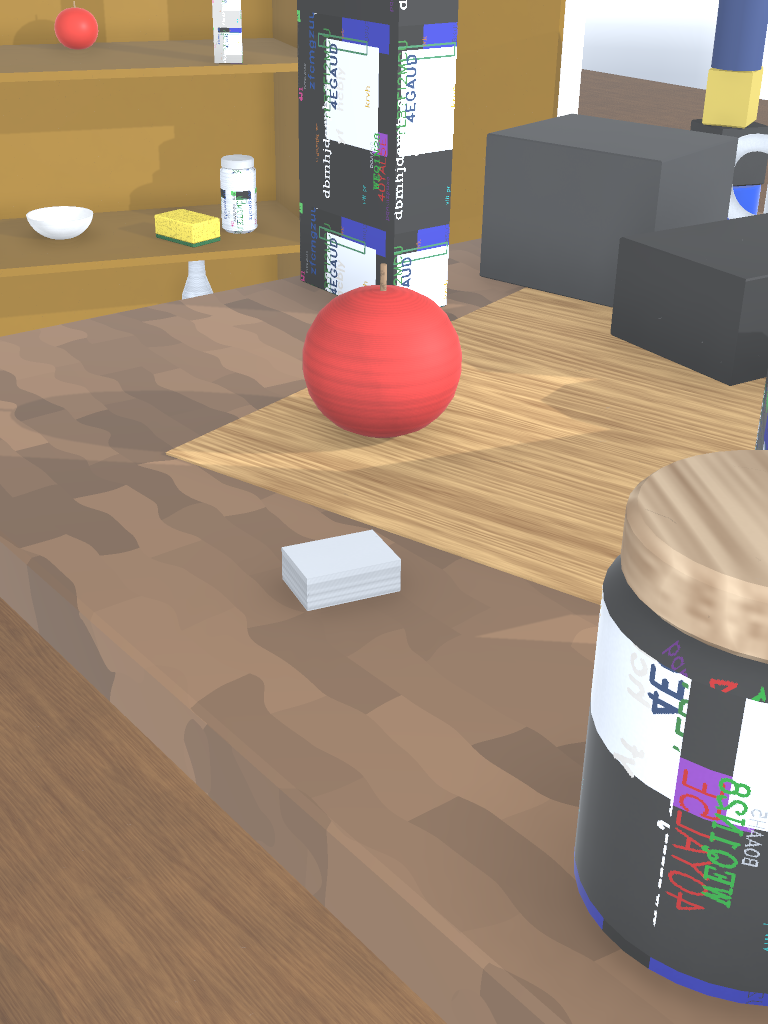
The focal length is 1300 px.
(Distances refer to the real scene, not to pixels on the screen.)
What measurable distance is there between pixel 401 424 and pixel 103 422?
0.412 ft

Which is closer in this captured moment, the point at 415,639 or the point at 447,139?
the point at 415,639

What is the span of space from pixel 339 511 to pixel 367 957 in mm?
819

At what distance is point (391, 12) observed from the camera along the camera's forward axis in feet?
1.947

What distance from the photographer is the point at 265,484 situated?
478 mm

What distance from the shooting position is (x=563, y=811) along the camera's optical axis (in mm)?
317

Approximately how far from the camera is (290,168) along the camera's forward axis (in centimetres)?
234.9

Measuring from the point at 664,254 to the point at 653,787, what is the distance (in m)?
0.390

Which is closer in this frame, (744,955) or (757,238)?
(744,955)

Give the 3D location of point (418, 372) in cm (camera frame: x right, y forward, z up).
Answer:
(1.3, 48.6, 5.2)

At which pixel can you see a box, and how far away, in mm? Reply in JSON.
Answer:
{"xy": [593, 197], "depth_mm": 659}

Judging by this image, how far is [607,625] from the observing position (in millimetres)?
254

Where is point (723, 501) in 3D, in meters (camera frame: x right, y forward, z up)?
(0.066, 0.253, 0.002)

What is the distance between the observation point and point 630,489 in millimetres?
479

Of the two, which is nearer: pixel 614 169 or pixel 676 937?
pixel 676 937

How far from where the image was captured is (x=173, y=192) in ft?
7.841

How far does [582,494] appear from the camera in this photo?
0.475 metres

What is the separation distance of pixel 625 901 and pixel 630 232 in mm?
453
